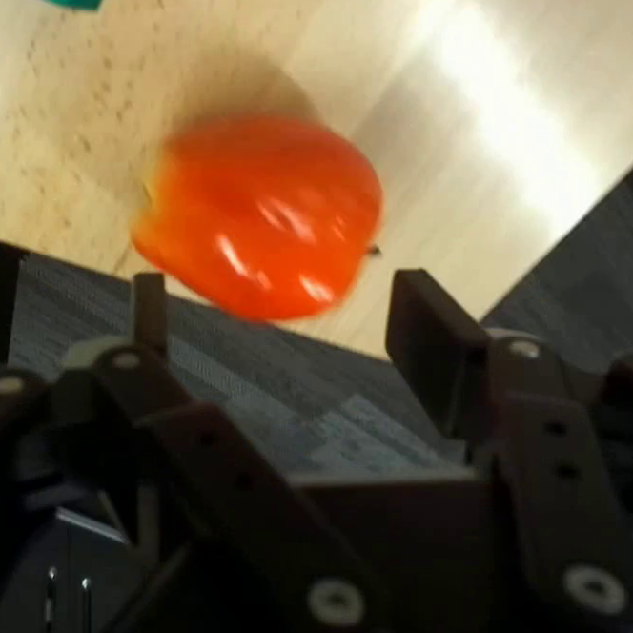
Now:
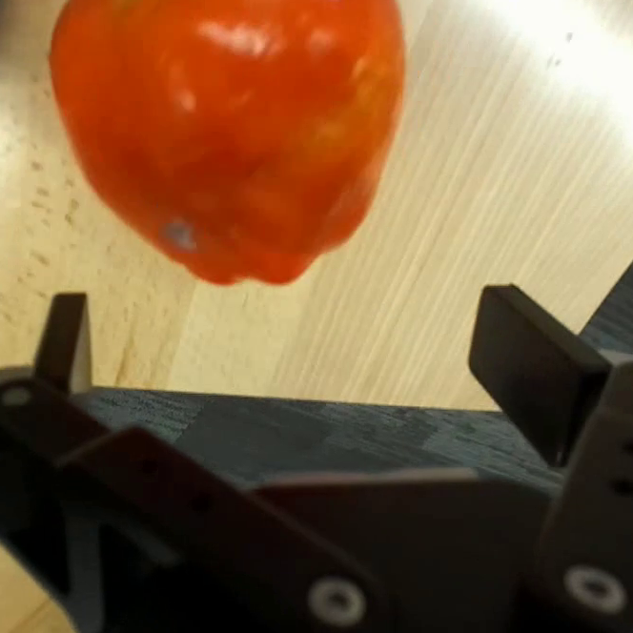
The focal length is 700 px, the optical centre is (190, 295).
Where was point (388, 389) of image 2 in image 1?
[336, 330]
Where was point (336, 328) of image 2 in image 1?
hidden
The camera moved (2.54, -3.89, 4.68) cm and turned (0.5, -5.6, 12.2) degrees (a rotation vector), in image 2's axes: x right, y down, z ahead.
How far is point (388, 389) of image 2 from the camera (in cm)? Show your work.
Same point in image 1: (336, 330)
Lens distortion: small
With the camera's turn undone = (336, 330) rotated by (-0.5, 5.6, -12.2) degrees = (414, 297)
Shift in y = 297 − 389 = -92 px
Pixels from centre = 297 − 295 = 2 px
Depth = (focal length × move down − pixels from centre × move ahead) ÷ shift = (700 × (-3.89) − 2 × 4.68) ÷ (-92) = (-2723 − 9.36) ÷ (-92) = -2732.36 ÷ (-92) = 29.7 cm
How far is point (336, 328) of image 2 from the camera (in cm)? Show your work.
Same point in image 1: hidden, so can't triangulate
Depth by eye ≈ 27.5 cm
